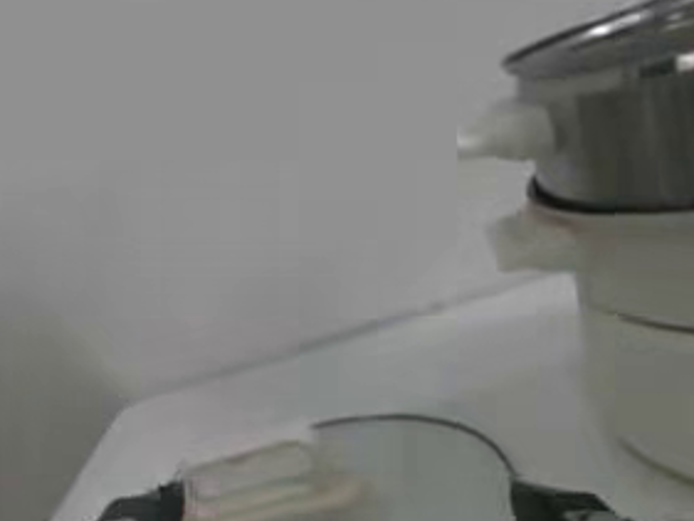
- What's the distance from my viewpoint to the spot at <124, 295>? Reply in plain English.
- 78.9 centimetres from the camera.
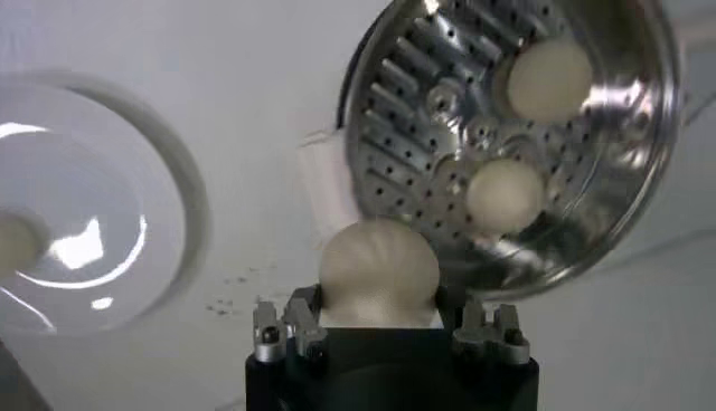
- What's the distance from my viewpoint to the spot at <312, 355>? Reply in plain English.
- 14.8 centimetres from the camera.
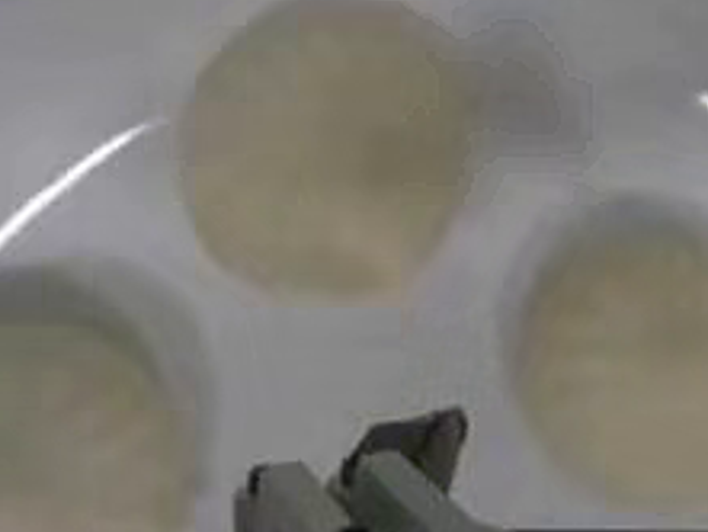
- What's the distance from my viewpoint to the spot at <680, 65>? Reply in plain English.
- 32.2 centimetres from the camera.
